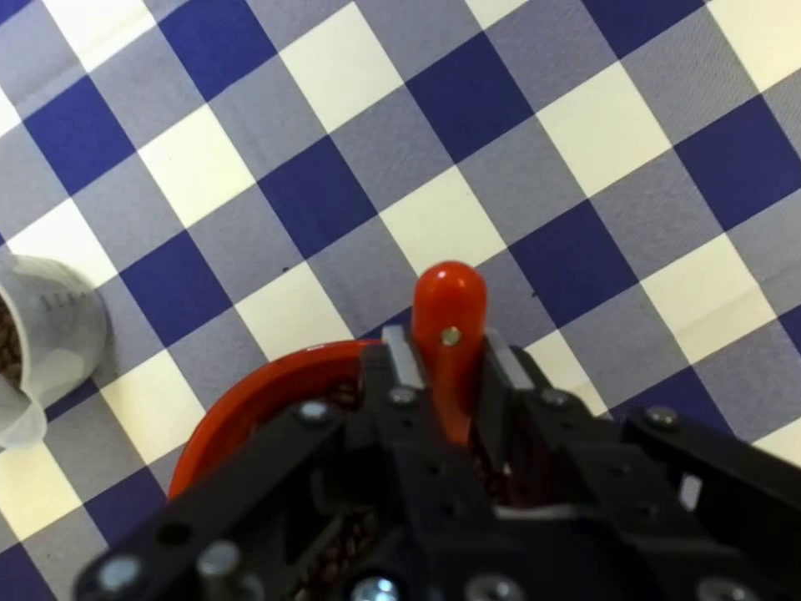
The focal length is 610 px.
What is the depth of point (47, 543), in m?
0.314
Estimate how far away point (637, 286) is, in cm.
27.0
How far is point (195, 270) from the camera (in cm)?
29.2
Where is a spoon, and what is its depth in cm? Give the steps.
Location: (450, 305)
Edges: (417, 350), (481, 355)
Size in pixels = √((481 − 417)² + (355 − 350)²) = 64 px
True size ≈ 1.6 cm
Distance from the camera = focal length × true size ÷ size in pixels = 610 × 1.6 ÷ 64 = 15.2 cm
